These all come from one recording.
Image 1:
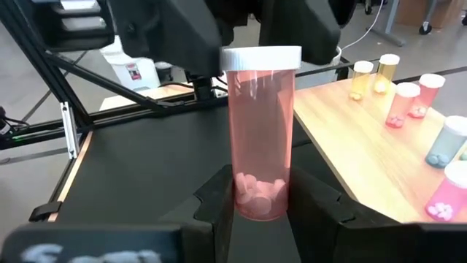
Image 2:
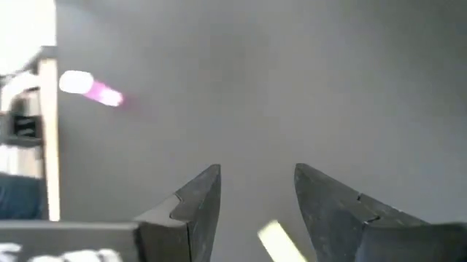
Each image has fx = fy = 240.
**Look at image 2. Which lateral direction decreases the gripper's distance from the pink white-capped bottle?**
left

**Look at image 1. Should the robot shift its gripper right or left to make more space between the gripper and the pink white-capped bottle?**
left

